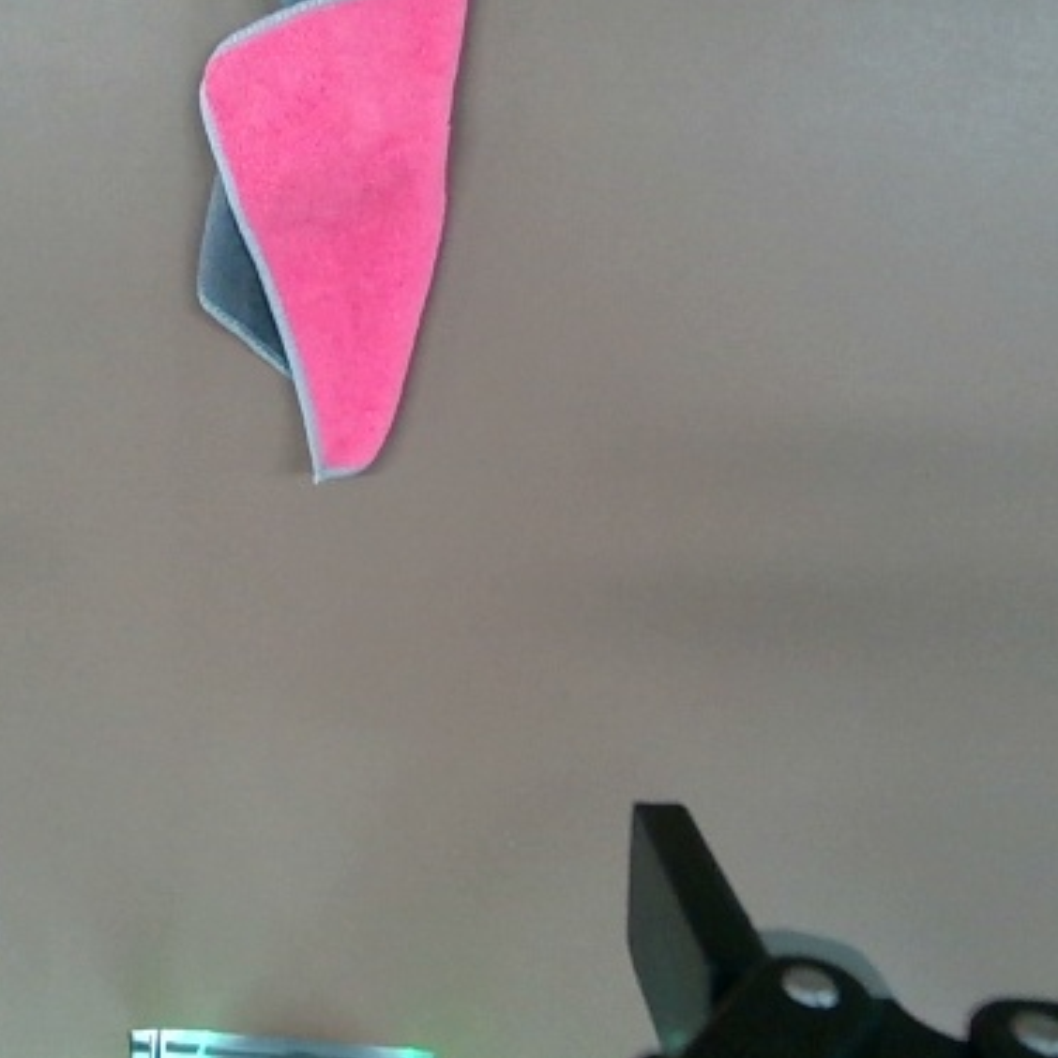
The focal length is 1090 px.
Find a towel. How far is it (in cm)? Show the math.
Pixel: (324, 99)
Opposite edges: (209, 143), (444, 167)
Size in pixels = √((444 - 209)² + (167 - 143)²) = 236 px
Actual size ≈ 11.8 cm
Distance = focal length × actual size / size in pixels = 1090 × 11.8 / 236 = 54.5 cm
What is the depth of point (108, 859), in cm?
66.0
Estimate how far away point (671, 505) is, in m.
0.60
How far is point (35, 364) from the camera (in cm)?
58.5
